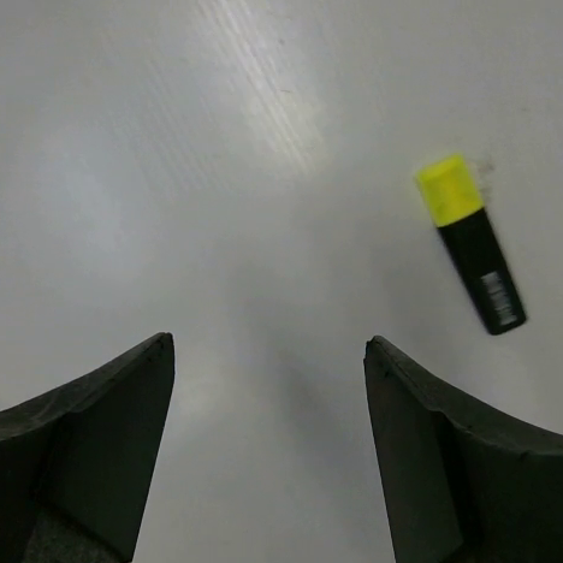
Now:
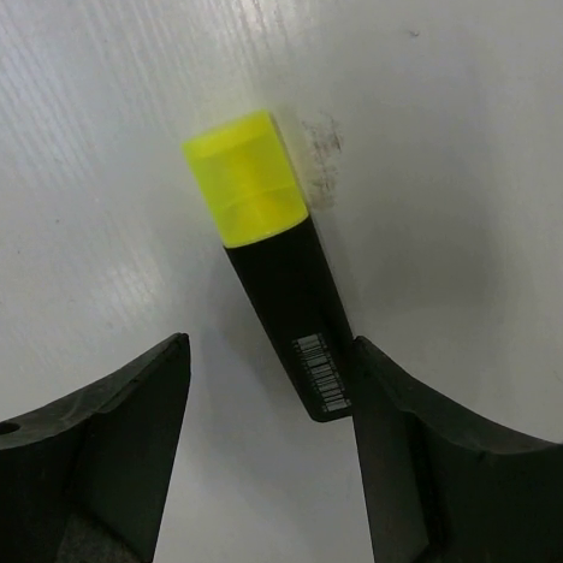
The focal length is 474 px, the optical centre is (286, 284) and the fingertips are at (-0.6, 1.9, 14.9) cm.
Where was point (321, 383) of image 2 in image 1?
[498, 304]
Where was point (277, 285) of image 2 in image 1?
[468, 245]
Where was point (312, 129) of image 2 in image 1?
[476, 162]
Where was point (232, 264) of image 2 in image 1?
[440, 235]
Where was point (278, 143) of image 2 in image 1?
[464, 169]
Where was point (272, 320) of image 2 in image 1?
[465, 267]
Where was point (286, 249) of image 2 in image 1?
[473, 224]
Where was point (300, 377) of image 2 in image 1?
[482, 301]
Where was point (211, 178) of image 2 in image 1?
[429, 190]
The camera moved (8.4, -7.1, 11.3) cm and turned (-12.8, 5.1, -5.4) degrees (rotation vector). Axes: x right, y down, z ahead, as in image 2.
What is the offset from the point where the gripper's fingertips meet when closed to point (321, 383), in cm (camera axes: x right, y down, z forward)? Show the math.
In image 1: (498, 304)
Lens distortion: small
Corrected for the turn = (498, 304) rotated by (12.8, -5.1, 5.4) degrees = (453, 216)
Shift in y = 216 - 383 = -167 px
Pixels from centre = 216 - 284 = -68 px
Depth = (focal length * move down - pixels from centre * move ahead) / shift = (474 * (-7.1) - (-68) * 11.3) / (-167) = (-3365.4 - (-768.4)) / (-167) = -2597 / (-167) = 15.6 cm
Right of the camera = (x - centre x) * depth / focal length = (321 - 286) * 15.6 / 474 = 1.2 cm
Down from the camera = (y - centre y) * depth / focal length = (383 - 284) * 15.6 / 474 = 3.3 cm
Offset = (right, down, depth) - fingertips = (1.2, 3.3, 15.6) - (-0.6, 1.9, 14.9) = (1.8, 1.4, 0.7) cm
Would the fingertips close on that exact spot? maybe
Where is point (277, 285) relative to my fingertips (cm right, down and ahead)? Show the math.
In image 1: (468, 245)
Lens distortion: small
Corrected for the turn = (468, 245) rotated by (12.8, -5.1, 5.4) degrees = (435, 153)
Shift in x = 435 - 277 = 158 px
Pixels from centre = 435 - 286 = 149 px
Depth = (focal length * move right - pixels from centre * move ahead) / shift = (474 * 8.4 - 149 * 11.3) / 158 = (3981.6 - 1683.7) / 158 = 2297.9 / 158 = 14.5 cm
Right of the camera = (x - centre x) * depth / focal length = (277 - 286) * 14.5 / 474 = -0.3 cm
Down from the camera = (y - centre y) * depth / focal length = (285 - 284) * 14.5 / 474 = 0.0 cm
Offset = (right, down, depth) - fingertips = (-0.3, 0.0, 14.5) - (-0.6, 1.9, 14.9) = (0.3, -1.9, -0.4) cm
Would the fingertips close on that exact spot? maybe
